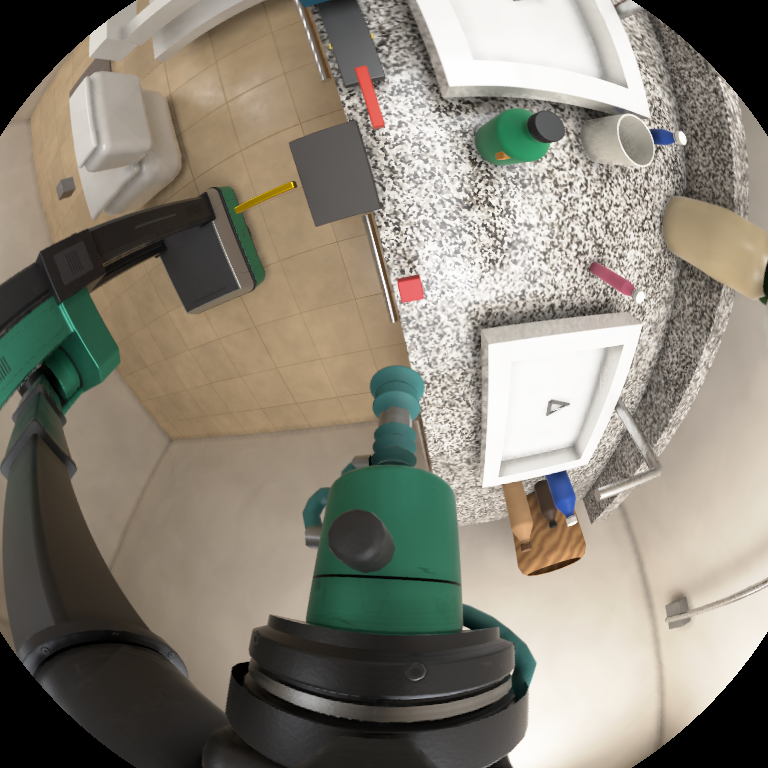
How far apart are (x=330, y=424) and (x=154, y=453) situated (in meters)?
2.041

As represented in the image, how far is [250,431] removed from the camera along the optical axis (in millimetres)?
2146

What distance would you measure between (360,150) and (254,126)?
120.9cm

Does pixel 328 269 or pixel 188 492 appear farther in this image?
pixel 188 492

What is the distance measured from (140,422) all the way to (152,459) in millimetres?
402

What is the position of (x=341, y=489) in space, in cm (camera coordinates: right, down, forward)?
(-1.1, 2.8, 7.0)

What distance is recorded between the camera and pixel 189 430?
2.234m

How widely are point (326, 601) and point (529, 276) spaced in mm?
484

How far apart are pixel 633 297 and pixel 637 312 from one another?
22.1cm

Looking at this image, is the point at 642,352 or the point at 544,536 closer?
the point at 642,352

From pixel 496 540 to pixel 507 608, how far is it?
354 millimetres

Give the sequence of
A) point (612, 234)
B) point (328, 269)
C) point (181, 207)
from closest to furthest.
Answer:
point (612, 234) → point (181, 207) → point (328, 269)

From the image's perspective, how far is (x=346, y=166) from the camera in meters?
0.266

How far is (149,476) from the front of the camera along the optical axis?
6.478 ft

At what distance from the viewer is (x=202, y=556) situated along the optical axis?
4.264 ft

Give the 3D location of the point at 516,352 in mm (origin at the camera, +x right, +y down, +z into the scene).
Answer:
(207, -49, 395)

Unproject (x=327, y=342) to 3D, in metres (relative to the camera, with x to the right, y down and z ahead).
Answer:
(-0.328, -0.241, 1.565)

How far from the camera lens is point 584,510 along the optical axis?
1054 millimetres

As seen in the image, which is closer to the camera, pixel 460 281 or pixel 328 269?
pixel 460 281

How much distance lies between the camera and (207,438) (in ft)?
7.404

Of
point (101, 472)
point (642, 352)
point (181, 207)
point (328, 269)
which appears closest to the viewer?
point (642, 352)

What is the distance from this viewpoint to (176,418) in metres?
2.135

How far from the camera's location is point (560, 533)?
67.9 cm
